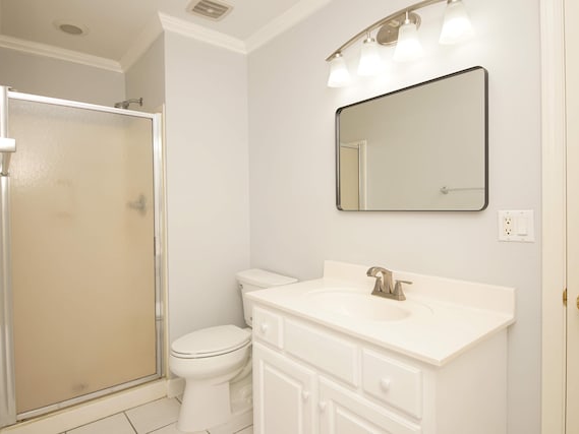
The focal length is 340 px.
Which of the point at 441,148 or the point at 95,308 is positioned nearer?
the point at 441,148

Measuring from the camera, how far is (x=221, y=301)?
8.07ft

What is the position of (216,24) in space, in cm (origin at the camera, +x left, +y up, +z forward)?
(49, 129, 229)

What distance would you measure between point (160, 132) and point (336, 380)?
184cm

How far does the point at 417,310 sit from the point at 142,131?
6.35ft

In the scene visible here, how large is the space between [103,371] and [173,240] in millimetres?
883

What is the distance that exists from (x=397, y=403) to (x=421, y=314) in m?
0.38

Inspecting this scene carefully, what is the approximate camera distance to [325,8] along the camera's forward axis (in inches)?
75.8

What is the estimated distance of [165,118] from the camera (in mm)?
2229

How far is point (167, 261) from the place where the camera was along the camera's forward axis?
87.8 inches

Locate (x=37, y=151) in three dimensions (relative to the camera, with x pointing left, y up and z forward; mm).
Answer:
(1372, 354, 1863)

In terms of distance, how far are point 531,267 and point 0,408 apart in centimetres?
252

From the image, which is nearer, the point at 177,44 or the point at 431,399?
the point at 431,399

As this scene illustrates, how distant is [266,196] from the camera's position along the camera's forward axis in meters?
2.43

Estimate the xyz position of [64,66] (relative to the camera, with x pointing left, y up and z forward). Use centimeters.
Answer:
(183, 123, 279)

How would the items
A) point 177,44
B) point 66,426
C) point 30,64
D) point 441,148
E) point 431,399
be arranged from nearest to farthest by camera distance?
point 431,399 → point 441,148 → point 66,426 → point 177,44 → point 30,64

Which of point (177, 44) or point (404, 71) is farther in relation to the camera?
point (177, 44)

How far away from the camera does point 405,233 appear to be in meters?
1.57

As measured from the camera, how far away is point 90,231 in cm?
203

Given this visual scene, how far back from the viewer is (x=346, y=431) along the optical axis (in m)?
1.15

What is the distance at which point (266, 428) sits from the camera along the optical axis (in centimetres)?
151

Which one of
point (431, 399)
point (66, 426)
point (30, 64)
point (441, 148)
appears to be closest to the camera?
point (431, 399)

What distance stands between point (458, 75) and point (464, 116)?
17cm
